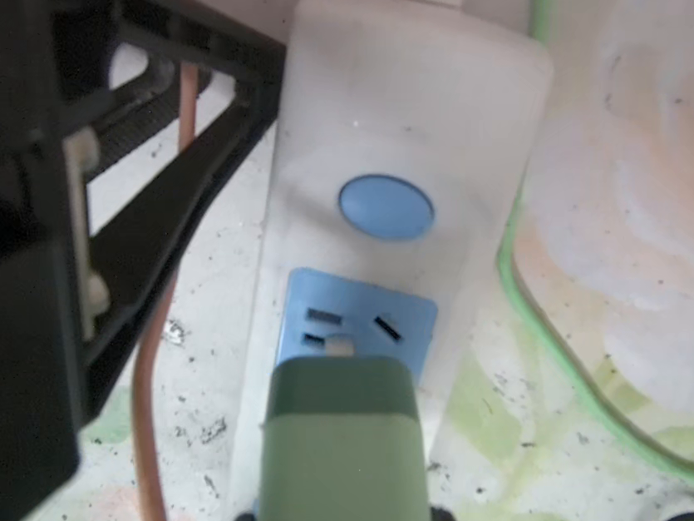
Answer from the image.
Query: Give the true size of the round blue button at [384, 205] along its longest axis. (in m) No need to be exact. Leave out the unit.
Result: 0.02
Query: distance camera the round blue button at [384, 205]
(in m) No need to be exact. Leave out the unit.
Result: 0.11
